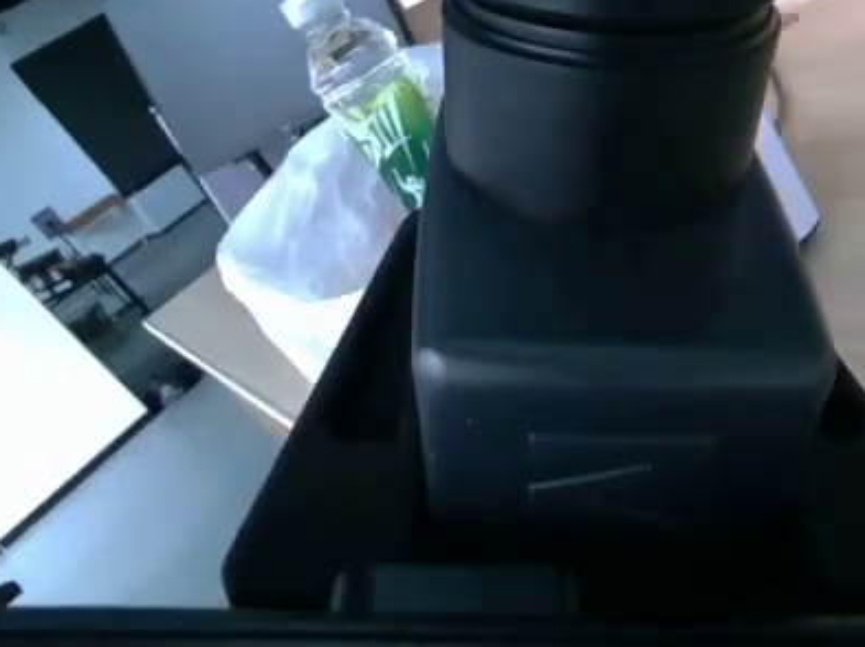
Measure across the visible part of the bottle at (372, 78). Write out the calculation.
Actual size ≈ 6.4 cm
Opposite edges: (324, 103), (405, 63)
Apparent size = √((405 − 324)² + (103 − 63)²) = 90 px
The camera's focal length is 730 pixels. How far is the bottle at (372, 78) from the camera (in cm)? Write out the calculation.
Distance = focal length × actual size ÷ apparent size = 730 × 6.4 ÷ 90 = 51.9 cm
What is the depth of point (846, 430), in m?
0.083
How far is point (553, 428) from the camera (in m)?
0.066
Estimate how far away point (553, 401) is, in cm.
6.4
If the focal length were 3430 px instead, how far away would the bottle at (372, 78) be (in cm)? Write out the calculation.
Distance = focal length × actual size ÷ apparent size = 3430 × 6.4 ÷ 90 = 243.9 cm
